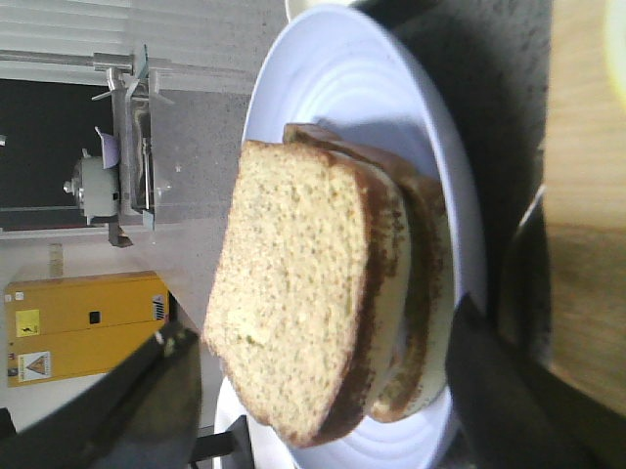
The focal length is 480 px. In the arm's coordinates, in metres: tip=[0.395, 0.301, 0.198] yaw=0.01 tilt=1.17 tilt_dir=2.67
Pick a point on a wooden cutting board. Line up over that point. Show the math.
Wooden cutting board: pixel (585, 132)
Where the gripper would land: (527, 333)
Error right in the image ≈ 0.031 m
Error up in the image ≈ 0.052 m
Image right, in the arm's axes = (cos(yaw), sin(yaw)) = (cos(0.01), sin(0.01)) = (1.000, 0.010)
Image up, in the arm's axes = (-sin(yaw), cos(yaw)) = (-0.010, 1.000)
Move = error right × image right + error up × image up = 0.031 × (1.000, 0.010) + 0.052 × (-0.010, 1.000) = (0.030, 0.052) m
Goal = tip + move = (0.395, 0.301) + (0.030, 0.052) = (0.425, 0.353) m
Distance to move = √(0.030² + 0.052²) = 0.060 m
Lined up before the move (within 0.02 m)? 0.060 ≥ 0.02, so no
